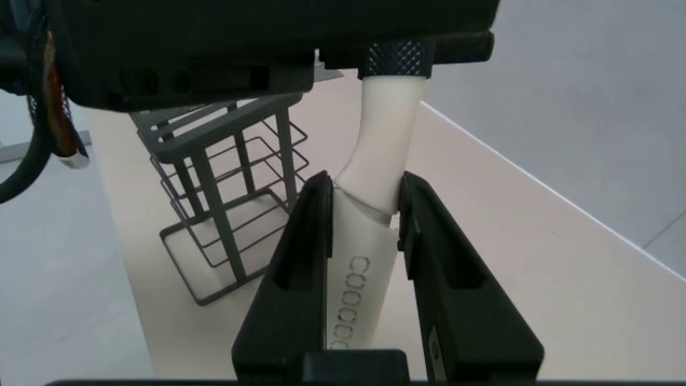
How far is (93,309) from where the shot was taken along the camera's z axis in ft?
3.669

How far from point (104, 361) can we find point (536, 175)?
4.004ft

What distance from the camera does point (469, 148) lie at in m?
0.575

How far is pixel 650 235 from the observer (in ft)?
1.555

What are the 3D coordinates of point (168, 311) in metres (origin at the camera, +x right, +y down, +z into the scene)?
(-0.182, 0.123, 0.363)

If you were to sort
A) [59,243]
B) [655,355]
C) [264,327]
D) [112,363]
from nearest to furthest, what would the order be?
[264,327], [655,355], [112,363], [59,243]

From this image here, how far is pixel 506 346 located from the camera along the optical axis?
66 millimetres

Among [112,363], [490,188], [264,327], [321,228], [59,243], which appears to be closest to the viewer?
[264,327]

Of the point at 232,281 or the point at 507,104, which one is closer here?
the point at 232,281

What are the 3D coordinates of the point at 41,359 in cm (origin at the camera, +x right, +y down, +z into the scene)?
(-87.9, 48.6, 101.0)

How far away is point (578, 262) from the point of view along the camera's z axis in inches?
16.89

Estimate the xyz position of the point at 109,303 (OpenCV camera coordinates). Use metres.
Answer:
(-0.765, 0.362, 1.134)

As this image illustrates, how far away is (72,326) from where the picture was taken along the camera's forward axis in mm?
1080

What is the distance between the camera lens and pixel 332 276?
124mm

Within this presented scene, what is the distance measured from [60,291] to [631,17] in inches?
62.29

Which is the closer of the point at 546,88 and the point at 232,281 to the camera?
the point at 232,281

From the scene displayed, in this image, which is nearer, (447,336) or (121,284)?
(447,336)

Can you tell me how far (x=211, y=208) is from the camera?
0.287 m

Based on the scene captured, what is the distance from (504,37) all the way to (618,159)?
0.248 metres

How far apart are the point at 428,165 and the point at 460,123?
0.459ft

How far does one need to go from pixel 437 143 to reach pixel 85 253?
1.328 meters

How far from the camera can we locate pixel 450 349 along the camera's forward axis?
7.0 cm

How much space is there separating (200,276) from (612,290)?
0.470 m
